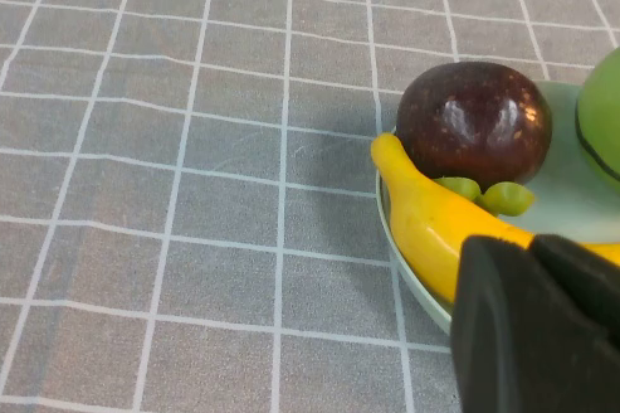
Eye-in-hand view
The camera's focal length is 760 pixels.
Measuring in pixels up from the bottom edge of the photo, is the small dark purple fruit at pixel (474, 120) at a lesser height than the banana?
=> No.
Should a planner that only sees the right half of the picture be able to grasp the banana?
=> Yes.
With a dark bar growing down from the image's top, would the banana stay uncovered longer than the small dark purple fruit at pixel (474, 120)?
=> Yes.
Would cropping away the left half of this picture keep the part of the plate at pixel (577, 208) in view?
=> Yes.
